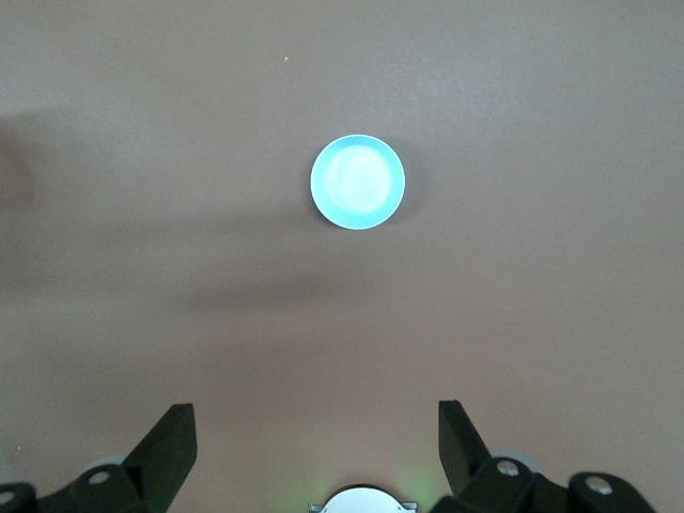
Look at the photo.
Prompt: Which is nearest the camera out of the surface at (x=338, y=208) and the surface at (x=95, y=357)?
A. the surface at (x=338, y=208)
B. the surface at (x=95, y=357)
Response: A

Prompt: Which is more close to camera, the surface at (x=115, y=488) or the surface at (x=311, y=149)?
A. the surface at (x=311, y=149)
B. the surface at (x=115, y=488)
Response: B

Prompt: Tell me how far into the scene the surface at (x=140, y=51) sits, measured from the camera.
A. 10.5 inches
B. 5.3 inches
C. 41.6 inches
D. 20.9 inches
Response: D

Prompt: Camera-to-surface at (x=199, y=180) range?
A. 15.6 inches
B. 22.5 inches
C. 32.4 inches
Response: B

Prompt: How far back from the lens is the surface at (x=8, y=308)?
A. 25.2 inches
B. 51.7 inches
Response: A

Prompt: how far away is the surface at (x=311, y=149) from the surface at (x=338, y=208)
A. 3.4 inches
B. 2.3 inches
Response: A

